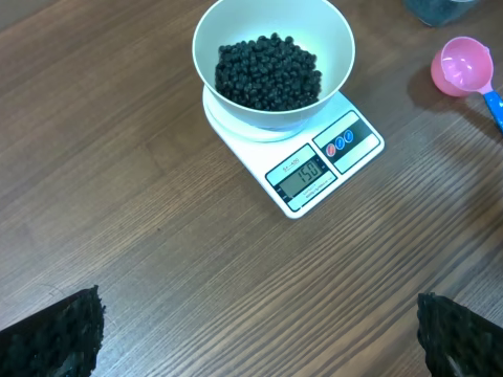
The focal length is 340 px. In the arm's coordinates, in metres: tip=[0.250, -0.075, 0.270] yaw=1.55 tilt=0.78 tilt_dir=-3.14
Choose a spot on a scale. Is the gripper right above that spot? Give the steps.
Scale: at (301, 160)
Going straight down, the gripper lands at: (271, 306)
Offset right in the image ≈ 0.033 m
Offset up in the image ≈ 0.161 m
Image right, in the arm's axes = (cos(yaw), sin(yaw)) = (cos(1.55), sin(1.55)) = (0.021, 1.000)
Image up, in the arm's axes = (-sin(yaw), cos(yaw)) = (-1.000, 0.021)
Move = offset right * image right + offset up * image up = 0.033 * (0.021, 1.000) + 0.161 * (-1.000, 0.021) = (-0.160, 0.036) m
New position = tip + move = (0.250, -0.075) + (-0.160, 0.036) = (0.090, -0.039) m
Distance to move = sqrt((-0.160)^2 + 0.036^2) = 0.164 m
Lined up (within 0.02 m)? 0.164 >= 0.02, so no
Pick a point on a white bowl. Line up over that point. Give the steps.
White bowl: at (238, 20)
Going straight down, the gripper lands at: (271, 306)
Offset right in the image ≈ -0.042 m
Offset up in the image ≈ 0.312 m
Image right, in the arm's axes = (cos(yaw), sin(yaw)) = (cos(1.55), sin(1.55)) = (0.021, 1.000)
Image up, in the arm's axes = (-sin(yaw), cos(yaw)) = (-1.000, 0.021)
Move = offset right * image right + offset up * image up = -0.042 * (0.021, 1.000) + 0.312 * (-1.000, 0.021) = (-0.313, -0.035) m
New position = tip + move = (0.250, -0.075) + (-0.313, -0.035) = (-0.063, -0.110) m
Distance to move = sqrt((-0.313)^2 + (-0.035)^2) = 0.315 m
Lined up to begin with (within 0.02 m)? 0.315 >= 0.02, so no
